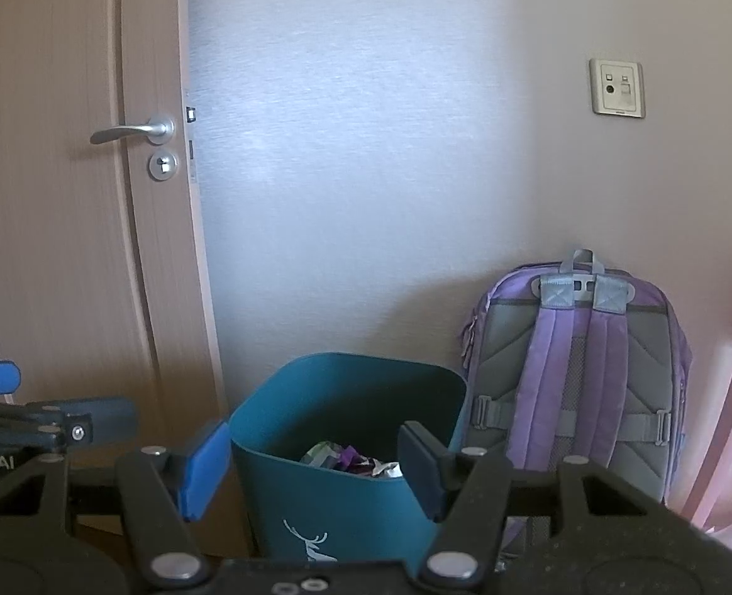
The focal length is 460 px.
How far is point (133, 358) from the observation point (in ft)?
2.687

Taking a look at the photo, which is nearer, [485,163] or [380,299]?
[485,163]

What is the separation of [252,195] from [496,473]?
0.763 m

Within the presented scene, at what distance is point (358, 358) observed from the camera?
1.846 feet

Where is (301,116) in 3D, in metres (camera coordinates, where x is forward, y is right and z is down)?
(0.716, -0.100, -0.295)

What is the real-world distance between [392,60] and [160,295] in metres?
0.552

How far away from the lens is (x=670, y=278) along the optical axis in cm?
59.5

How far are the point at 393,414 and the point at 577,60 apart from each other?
554 mm

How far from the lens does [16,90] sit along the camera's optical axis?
66.1cm

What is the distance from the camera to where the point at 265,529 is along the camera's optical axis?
418 mm

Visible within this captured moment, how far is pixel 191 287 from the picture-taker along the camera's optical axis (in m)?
0.755

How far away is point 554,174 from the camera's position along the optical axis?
620 millimetres

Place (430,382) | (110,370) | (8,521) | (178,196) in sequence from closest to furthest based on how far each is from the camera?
(8,521) → (430,382) → (178,196) → (110,370)

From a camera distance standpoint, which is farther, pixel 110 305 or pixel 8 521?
pixel 110 305

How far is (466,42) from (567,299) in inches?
15.32

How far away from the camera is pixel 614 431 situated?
1.624 ft

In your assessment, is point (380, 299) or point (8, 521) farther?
point (380, 299)

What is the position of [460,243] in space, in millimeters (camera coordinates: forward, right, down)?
(698, 144, -82)

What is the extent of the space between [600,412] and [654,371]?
0.095 meters

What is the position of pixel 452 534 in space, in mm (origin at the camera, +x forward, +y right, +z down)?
(64, 14, 36)

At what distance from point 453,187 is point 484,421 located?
0.337 meters

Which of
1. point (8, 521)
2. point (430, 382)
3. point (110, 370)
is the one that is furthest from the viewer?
point (110, 370)

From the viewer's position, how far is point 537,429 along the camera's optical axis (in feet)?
1.785
